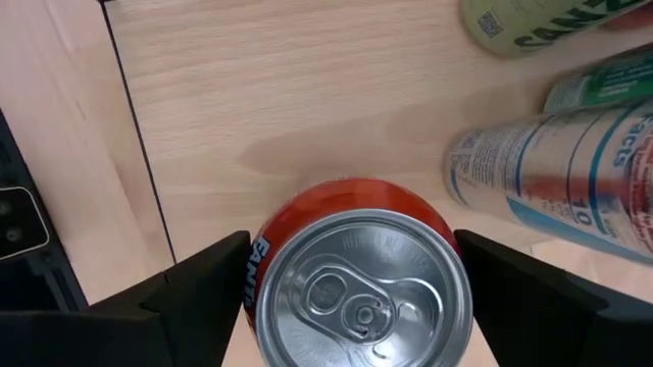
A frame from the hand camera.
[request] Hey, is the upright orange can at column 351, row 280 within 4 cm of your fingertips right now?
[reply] Yes
